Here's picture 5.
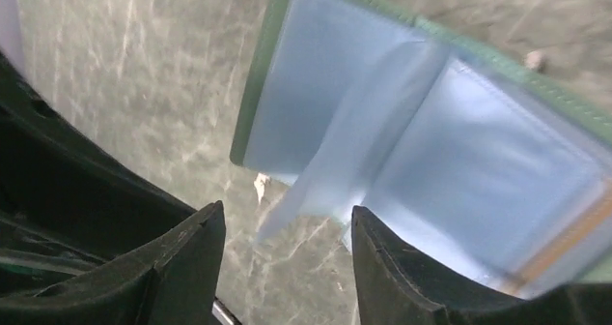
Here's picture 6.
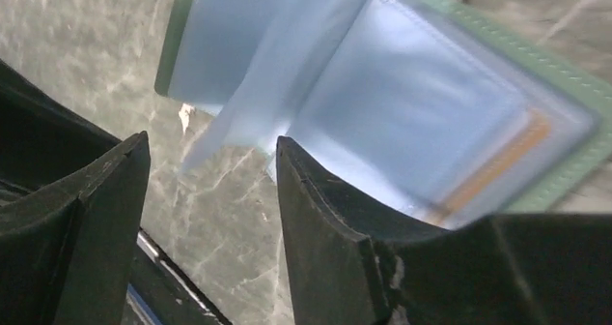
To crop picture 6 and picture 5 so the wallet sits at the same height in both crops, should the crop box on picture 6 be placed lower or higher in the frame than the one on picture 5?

higher

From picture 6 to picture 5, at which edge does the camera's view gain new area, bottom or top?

top

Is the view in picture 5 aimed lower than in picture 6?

no

